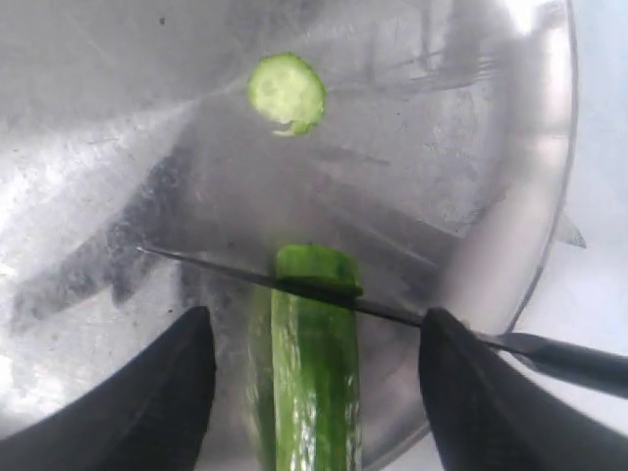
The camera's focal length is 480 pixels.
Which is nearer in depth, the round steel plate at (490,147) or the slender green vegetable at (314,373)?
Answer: The slender green vegetable.
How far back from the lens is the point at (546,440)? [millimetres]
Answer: 66 mm.
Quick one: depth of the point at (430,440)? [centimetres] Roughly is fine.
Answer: 17 cm.
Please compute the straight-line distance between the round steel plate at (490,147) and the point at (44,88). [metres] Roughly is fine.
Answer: 0.15 m.
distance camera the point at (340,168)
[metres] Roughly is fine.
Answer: 0.16 m.
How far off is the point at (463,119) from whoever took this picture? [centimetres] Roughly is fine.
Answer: 18 cm.
